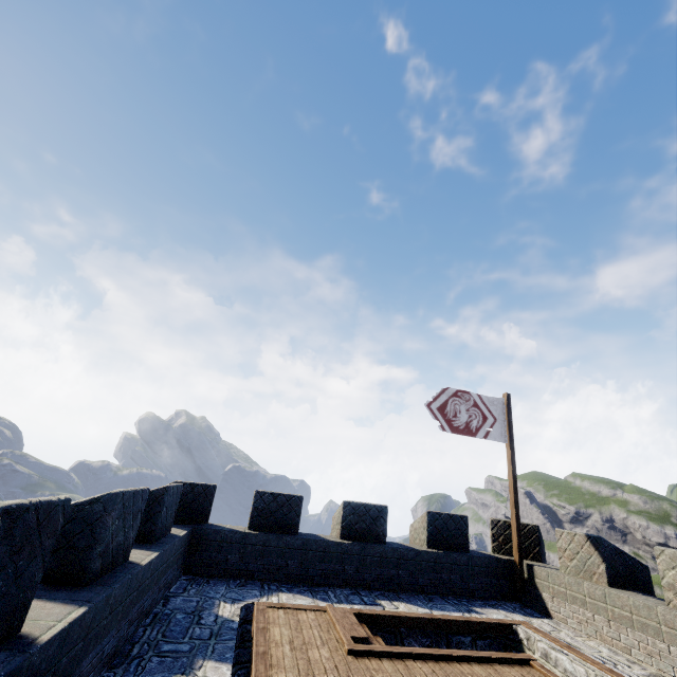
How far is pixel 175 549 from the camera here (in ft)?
22.0

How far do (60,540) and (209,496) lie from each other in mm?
5787

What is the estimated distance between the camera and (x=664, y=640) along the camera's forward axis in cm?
607

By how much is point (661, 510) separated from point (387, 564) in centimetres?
10369

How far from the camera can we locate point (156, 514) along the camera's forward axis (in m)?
6.23

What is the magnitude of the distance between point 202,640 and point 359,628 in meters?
2.69

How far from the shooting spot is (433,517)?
9.99 m

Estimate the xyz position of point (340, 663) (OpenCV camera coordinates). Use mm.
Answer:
(23, 4771, 4965)

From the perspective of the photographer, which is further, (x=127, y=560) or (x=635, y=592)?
(x=635, y=592)

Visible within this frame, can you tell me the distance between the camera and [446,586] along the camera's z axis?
9156 mm

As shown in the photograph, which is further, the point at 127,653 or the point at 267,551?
the point at 267,551

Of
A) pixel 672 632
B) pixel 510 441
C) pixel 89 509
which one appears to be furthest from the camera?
pixel 510 441

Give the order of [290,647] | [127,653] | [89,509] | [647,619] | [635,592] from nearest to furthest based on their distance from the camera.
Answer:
1. [89,509]
2. [127,653]
3. [290,647]
4. [647,619]
5. [635,592]

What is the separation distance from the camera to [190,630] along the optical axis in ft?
17.6

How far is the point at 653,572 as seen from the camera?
230ft

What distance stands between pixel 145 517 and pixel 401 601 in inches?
246

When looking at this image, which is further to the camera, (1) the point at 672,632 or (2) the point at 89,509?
(1) the point at 672,632

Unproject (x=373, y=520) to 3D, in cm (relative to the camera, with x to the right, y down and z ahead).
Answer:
(101, 519, 962)

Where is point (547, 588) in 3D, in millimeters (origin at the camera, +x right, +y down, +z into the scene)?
(5289, 6334, 8570)

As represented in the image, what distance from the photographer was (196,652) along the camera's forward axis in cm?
478

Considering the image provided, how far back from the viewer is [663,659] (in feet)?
19.8

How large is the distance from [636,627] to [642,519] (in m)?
97.2

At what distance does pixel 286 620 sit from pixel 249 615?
1.07 metres
